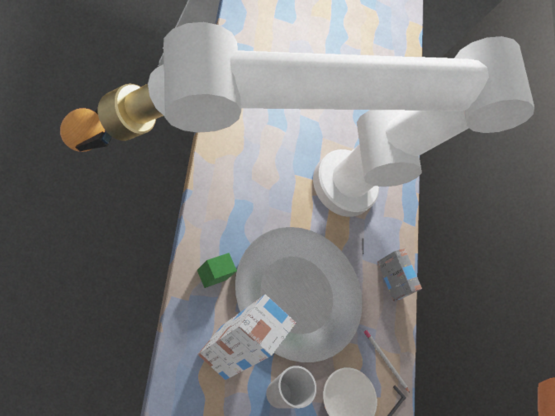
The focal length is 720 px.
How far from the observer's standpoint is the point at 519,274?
1562 mm

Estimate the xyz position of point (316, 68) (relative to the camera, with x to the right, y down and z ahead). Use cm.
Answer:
(5.8, -20.6, 105.5)

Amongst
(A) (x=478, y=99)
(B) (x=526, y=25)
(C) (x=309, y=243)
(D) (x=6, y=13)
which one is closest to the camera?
(A) (x=478, y=99)

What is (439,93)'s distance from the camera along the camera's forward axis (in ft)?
3.67

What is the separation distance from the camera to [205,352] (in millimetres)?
1230

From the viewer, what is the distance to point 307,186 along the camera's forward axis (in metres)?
1.49

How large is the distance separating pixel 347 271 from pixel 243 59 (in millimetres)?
559

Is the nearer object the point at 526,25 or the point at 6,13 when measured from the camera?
the point at 526,25

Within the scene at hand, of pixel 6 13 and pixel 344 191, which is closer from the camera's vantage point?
pixel 344 191

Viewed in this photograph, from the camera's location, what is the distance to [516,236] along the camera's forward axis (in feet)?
5.28

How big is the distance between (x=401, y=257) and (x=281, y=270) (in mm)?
247

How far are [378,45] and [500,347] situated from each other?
76.0cm

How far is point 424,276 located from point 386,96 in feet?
3.05

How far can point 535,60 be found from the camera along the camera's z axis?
172.3 centimetres

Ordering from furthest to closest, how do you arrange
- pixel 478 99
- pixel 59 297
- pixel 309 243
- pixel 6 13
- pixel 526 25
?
pixel 6 13 > pixel 59 297 > pixel 526 25 > pixel 309 243 > pixel 478 99

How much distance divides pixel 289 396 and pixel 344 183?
43.6 cm

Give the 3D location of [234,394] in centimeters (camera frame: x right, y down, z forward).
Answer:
(-7.6, 32.8, 125.5)

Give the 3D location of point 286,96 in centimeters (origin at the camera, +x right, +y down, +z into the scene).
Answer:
(1.3, -16.4, 104.9)

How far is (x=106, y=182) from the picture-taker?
2110mm

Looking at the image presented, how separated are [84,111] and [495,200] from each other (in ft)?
3.29

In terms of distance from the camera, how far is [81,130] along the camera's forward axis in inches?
46.81

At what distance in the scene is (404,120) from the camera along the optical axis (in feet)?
4.21
